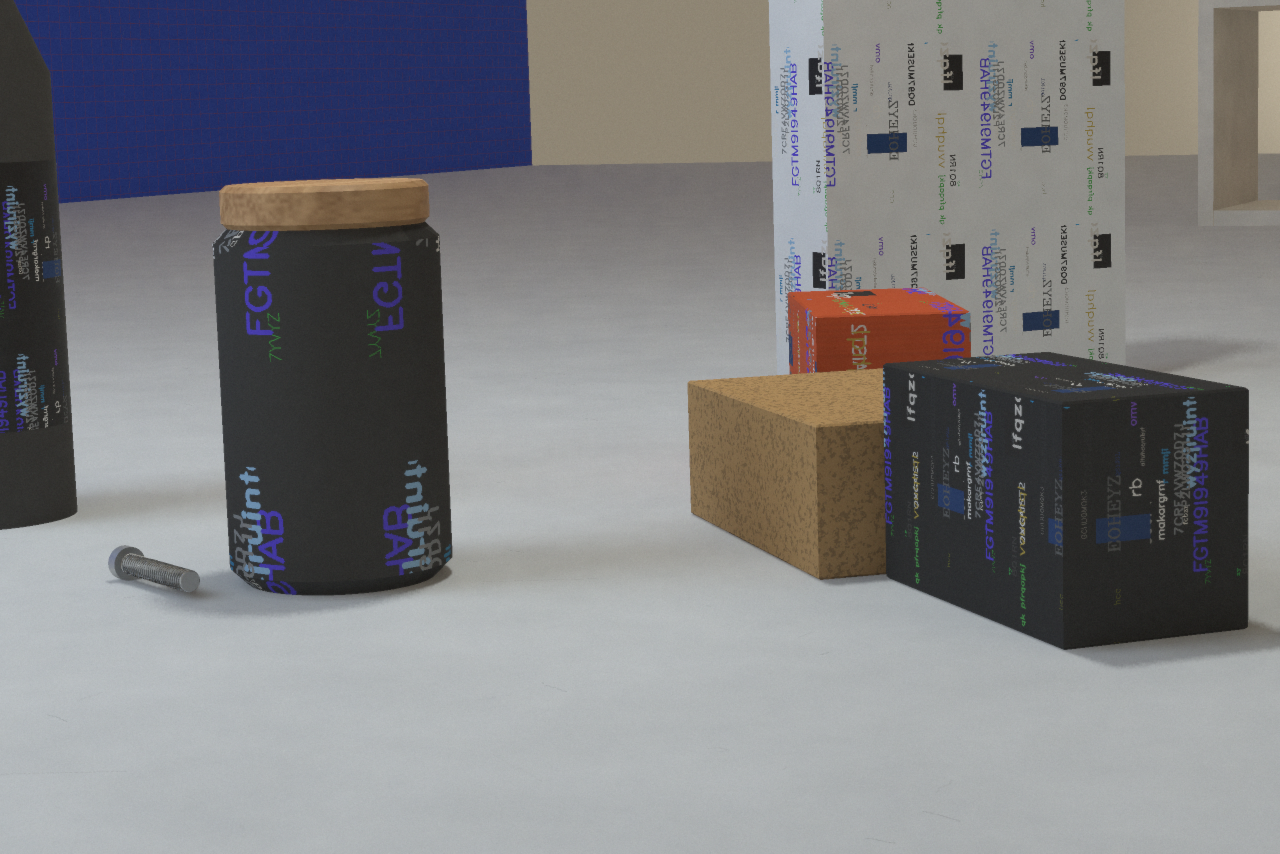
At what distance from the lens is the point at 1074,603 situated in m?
0.73

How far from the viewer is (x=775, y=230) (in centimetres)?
130.8

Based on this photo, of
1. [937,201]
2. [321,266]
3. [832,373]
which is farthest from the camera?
[937,201]

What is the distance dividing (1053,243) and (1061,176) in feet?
0.12

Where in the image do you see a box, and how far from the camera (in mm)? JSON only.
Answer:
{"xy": [1069, 495], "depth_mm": 726}

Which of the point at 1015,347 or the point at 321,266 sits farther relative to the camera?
the point at 1015,347

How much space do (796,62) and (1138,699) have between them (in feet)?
2.17

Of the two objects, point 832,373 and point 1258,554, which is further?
point 832,373

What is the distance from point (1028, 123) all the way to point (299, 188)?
1.957ft

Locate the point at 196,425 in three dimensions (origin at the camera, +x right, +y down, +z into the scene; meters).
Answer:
(-0.239, -0.001, 1.312)

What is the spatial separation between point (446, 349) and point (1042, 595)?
3.189 ft

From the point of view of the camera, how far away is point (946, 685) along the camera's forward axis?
0.69 metres

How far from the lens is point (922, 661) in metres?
0.72

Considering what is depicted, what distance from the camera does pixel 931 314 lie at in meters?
1.03

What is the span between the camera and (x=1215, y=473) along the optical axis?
0.74 m

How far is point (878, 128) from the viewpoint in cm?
127.2

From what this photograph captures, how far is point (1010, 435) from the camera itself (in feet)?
2.47

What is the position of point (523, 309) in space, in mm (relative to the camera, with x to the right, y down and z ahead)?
(-94, -95, 1972)
